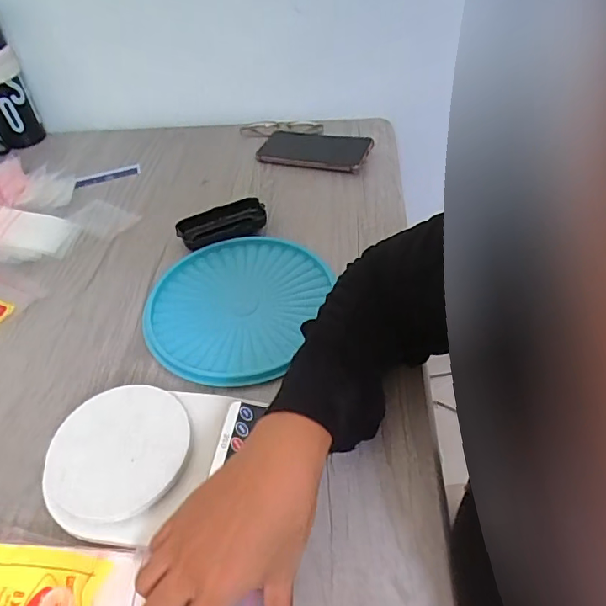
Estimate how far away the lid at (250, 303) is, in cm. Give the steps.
Edge pixels: (143, 312), (318, 312)
Real size across the line of sight ≈ 19.0 cm
Size in pixels = 318 - 143 = 175 px
Focal length ≈ 490 px
Depth = focal length × real size / size in pixels = 490 × 19.0 / 175 = 53.2 cm
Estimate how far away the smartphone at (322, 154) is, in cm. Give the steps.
Edge pixels: (259, 147), (368, 155)
Real size across the line of sight ≈ 16.2 cm
Size in pixels = √((368 - 259)² + (155 - 147)²) = 109 px
Depth = focal length × real size / size in pixels = 490 × 16.2 / 109 = 72.8 cm
